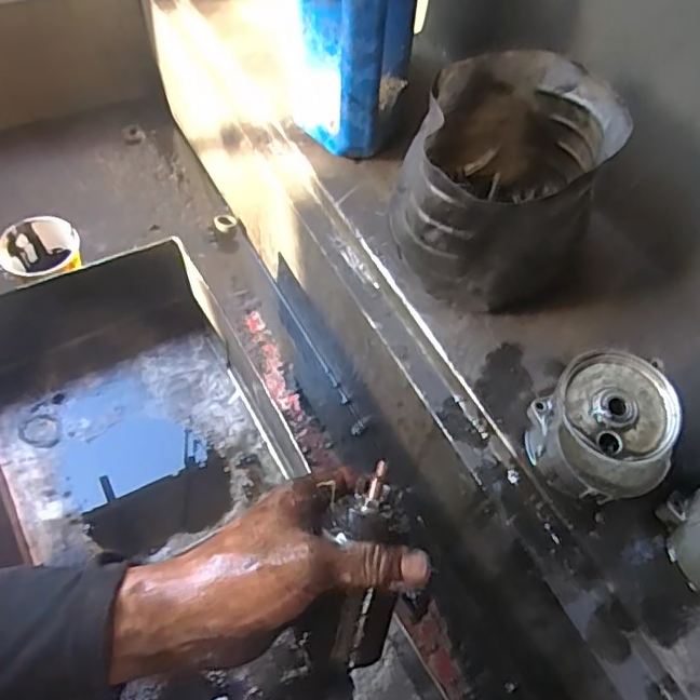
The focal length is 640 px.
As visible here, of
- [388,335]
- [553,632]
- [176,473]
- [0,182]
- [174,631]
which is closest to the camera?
[174,631]

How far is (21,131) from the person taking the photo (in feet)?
3.151

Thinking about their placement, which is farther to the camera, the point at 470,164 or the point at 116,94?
the point at 116,94

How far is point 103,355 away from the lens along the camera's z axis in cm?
75.9

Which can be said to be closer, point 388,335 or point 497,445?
point 497,445

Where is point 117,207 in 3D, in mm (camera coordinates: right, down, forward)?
(-323, -197, 891)

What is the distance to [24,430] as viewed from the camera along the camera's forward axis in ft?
2.319

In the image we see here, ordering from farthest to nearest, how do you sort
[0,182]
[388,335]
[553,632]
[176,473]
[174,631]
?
[0,182]
[176,473]
[388,335]
[553,632]
[174,631]

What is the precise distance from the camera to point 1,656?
0.296 meters

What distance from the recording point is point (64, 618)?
0.992 feet

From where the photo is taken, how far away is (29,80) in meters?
0.921

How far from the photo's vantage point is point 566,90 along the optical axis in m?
0.534

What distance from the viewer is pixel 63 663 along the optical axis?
0.297 meters

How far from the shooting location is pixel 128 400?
2.425 ft

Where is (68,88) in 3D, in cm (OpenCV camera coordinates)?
(-41.6, -38.7, 95.0)

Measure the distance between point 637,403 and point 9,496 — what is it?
60.6 centimetres

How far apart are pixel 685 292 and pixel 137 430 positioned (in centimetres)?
57.4

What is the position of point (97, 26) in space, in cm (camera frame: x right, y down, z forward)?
(-35.0, -44.9, 89.1)

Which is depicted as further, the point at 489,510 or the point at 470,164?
the point at 470,164

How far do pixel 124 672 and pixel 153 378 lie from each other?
467mm

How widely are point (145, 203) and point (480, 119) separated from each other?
51.8cm

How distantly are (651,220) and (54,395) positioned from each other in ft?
2.112

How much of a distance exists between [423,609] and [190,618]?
39.8cm
